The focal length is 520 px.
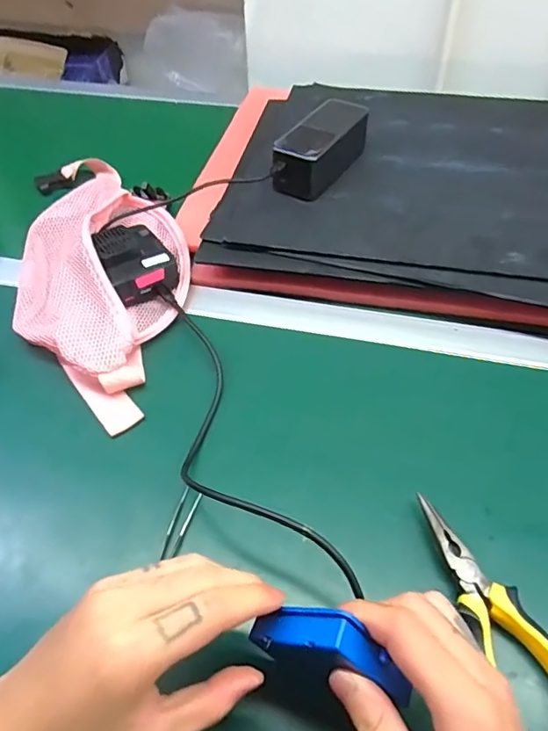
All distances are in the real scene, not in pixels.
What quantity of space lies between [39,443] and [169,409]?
0.338 feet

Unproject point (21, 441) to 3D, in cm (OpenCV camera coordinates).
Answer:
(-19.9, 6.0, 40.8)

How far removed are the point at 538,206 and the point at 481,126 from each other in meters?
0.174

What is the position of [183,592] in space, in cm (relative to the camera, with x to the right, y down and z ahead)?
(-4.2, 10.5, 23.8)

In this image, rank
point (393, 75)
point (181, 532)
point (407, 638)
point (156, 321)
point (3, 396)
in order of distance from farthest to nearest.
1. point (393, 75)
2. point (156, 321)
3. point (3, 396)
4. point (181, 532)
5. point (407, 638)

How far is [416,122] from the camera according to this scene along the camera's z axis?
640 mm

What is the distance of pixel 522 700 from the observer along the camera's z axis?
306 mm

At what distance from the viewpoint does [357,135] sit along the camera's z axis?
22.51 inches

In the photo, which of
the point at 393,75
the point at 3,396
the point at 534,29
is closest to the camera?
the point at 3,396

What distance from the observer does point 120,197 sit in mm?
577

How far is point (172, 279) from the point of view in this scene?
52.0cm

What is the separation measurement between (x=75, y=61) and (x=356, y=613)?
1.620 m

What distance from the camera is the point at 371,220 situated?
515mm

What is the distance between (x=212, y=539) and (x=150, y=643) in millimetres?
152

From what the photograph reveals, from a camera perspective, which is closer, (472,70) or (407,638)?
(407,638)

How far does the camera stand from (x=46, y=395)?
17.16 inches

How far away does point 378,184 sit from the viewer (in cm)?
55.6

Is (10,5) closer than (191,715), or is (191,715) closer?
(191,715)

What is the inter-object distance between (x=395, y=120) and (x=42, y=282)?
0.458 metres

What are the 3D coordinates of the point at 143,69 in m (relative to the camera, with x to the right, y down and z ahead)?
(-0.340, -0.770, 1.347)

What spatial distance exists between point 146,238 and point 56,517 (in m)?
0.281

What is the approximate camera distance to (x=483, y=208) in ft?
1.707

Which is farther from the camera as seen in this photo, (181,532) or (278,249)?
(278,249)
